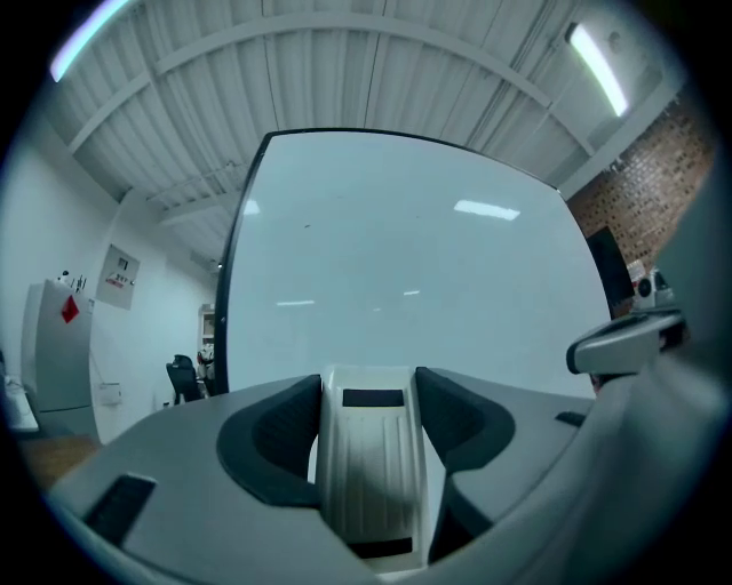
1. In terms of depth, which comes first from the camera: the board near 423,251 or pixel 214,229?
That's the board near 423,251.
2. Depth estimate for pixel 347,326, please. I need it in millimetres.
I'd say 184 mm.
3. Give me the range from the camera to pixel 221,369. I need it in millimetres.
That's 150 mm.
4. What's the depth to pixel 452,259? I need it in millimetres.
About 230 mm.
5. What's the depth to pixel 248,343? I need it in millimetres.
Roughly 164 mm.
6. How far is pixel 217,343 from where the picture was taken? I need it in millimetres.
Maybe 157 mm.
